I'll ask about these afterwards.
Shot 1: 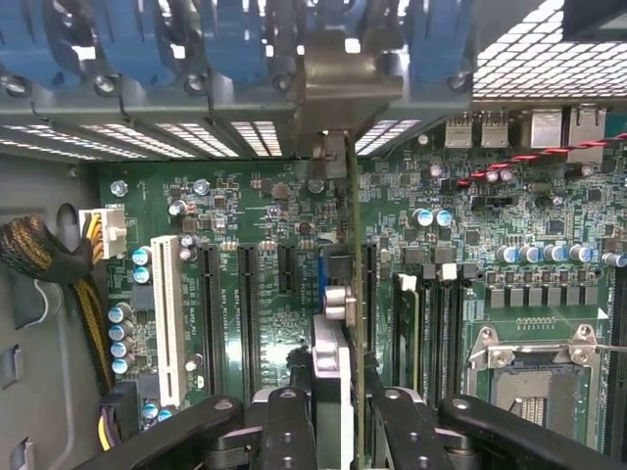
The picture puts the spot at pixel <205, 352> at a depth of 204 millimeters.
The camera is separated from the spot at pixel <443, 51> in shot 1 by 79 millimeters.
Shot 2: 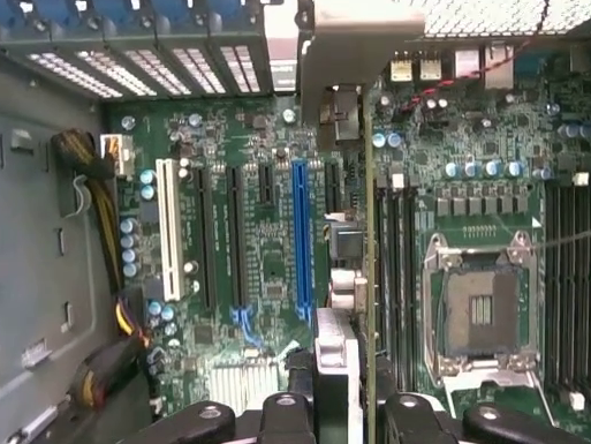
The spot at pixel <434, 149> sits 289 millimeters from the camera.
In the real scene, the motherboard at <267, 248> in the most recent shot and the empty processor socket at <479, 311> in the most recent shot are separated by 146 millimeters, point to point.
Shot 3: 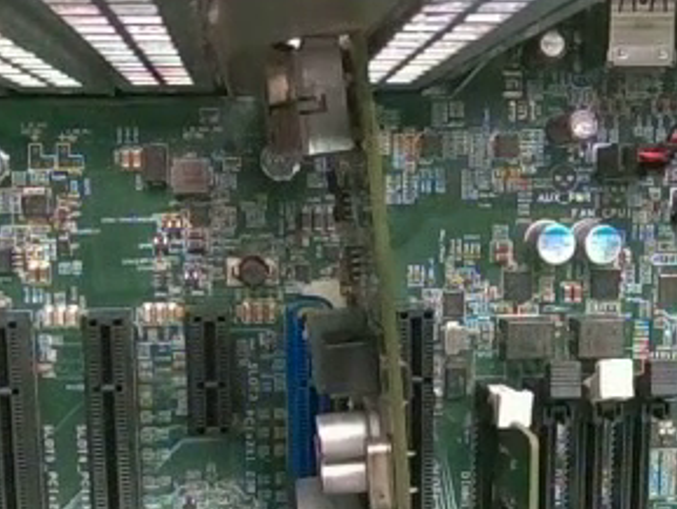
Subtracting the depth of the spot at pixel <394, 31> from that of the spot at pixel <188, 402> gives 67 millimeters.
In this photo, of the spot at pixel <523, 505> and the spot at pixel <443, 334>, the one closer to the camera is the spot at pixel <523, 505>.
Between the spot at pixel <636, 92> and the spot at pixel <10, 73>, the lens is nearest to the spot at pixel <10, 73>.
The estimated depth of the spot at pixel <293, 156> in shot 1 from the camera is 192 millimeters.
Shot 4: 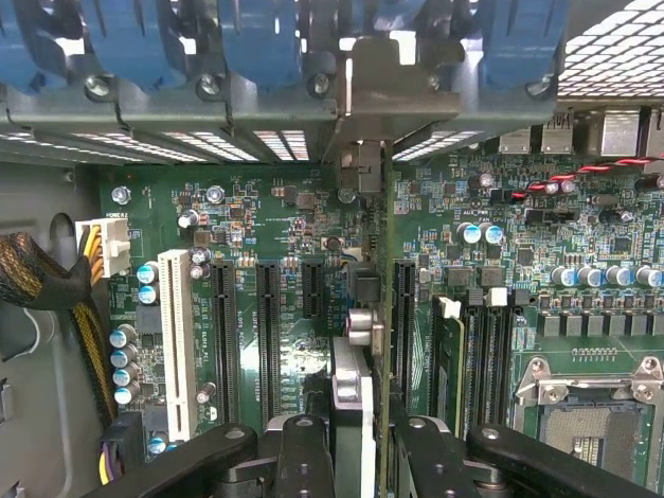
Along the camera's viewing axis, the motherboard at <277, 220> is 190 millimeters out.
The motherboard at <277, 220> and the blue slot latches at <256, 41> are 127 millimeters apart.
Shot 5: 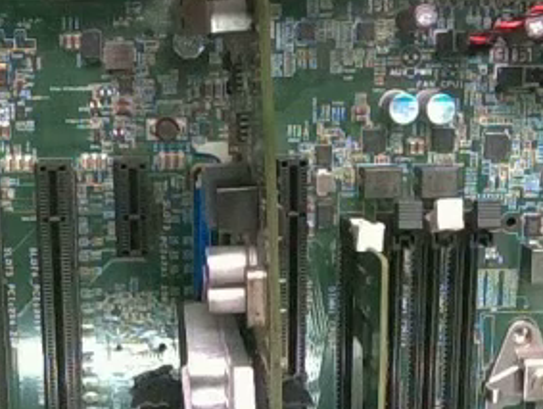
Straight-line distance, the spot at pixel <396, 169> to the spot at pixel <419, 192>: 9 millimeters.
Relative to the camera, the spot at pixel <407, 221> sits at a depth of 193 millimeters.
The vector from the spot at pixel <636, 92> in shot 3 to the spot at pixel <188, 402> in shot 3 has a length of 112 millimeters.
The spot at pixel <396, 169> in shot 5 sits 206 millimeters from the camera.
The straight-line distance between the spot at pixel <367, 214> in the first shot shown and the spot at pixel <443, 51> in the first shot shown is 127 millimeters.
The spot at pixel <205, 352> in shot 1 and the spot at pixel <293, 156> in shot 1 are 113 millimeters apart.
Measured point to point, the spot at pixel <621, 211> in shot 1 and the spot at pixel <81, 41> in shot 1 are 254 millimeters apart.
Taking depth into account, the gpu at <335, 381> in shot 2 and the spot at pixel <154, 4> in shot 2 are 144 millimeters apart.
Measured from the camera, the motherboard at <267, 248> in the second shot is 293 millimeters away.
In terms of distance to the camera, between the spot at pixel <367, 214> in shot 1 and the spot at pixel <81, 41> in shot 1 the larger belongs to the spot at pixel <367, 214> in shot 1.
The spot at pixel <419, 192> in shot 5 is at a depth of 208 millimeters.
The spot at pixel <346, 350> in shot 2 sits 126 millimeters from the camera.
